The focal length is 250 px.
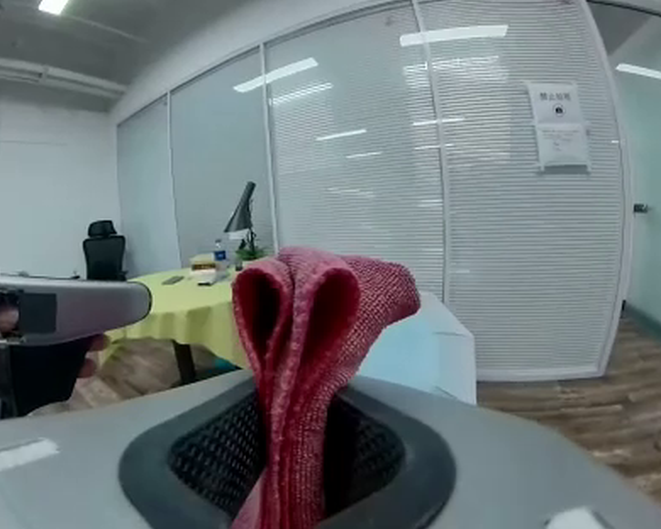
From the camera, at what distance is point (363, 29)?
1.22m

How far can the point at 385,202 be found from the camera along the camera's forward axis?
1507 mm

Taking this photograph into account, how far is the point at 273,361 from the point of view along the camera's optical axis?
0.09 m

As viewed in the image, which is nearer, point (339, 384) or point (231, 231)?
point (339, 384)

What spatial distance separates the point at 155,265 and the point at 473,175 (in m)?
2.95

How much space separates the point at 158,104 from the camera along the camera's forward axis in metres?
1.86

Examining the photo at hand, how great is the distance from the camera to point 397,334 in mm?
1117

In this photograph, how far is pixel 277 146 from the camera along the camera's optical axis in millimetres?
1611

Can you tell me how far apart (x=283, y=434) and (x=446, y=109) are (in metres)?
1.63

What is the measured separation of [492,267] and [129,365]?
278.5cm

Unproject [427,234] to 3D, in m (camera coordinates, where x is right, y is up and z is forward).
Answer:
(0.578, 0.167, 1.481)

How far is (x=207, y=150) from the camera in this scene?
1.79 metres

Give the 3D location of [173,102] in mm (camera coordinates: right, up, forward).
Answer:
(-1414, 1479, 1792)

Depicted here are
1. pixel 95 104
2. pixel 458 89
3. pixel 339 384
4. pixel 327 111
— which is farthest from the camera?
pixel 95 104

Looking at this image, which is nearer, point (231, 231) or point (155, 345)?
point (231, 231)

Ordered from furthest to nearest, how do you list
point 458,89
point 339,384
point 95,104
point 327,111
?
1. point 95,104
2. point 327,111
3. point 458,89
4. point 339,384

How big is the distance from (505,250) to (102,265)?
12.357 feet

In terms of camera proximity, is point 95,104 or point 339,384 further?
point 95,104

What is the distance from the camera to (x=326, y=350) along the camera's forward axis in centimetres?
8.7

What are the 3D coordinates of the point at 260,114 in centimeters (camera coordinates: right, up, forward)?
(-48.0, 106.3, 157.5)

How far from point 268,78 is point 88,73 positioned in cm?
263.9

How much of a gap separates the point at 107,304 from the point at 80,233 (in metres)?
3.43

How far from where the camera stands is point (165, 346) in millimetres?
2092
